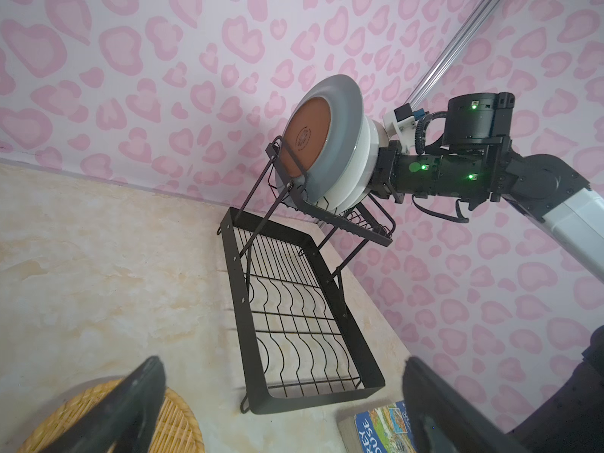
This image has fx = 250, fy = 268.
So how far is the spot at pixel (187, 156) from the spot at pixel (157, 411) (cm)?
62.0 cm
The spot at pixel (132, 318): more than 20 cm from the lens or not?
Yes
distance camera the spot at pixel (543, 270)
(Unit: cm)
68.5 cm
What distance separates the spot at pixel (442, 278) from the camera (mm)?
818 mm
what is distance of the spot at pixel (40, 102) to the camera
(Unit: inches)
15.8 in
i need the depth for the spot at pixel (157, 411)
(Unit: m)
0.085 m
